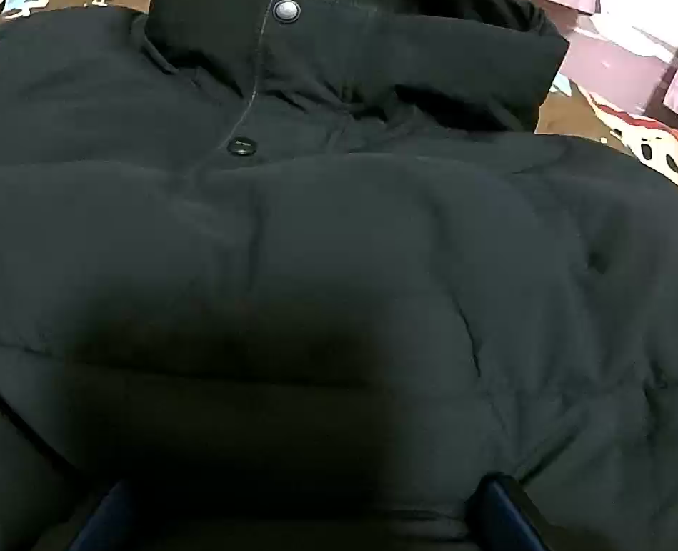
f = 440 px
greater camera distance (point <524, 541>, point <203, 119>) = point <203, 119>
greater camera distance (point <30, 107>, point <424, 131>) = point <424, 131>
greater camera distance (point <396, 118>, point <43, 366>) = point <396, 118>
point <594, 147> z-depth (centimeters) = 21.5
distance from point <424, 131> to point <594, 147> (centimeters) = 10.0
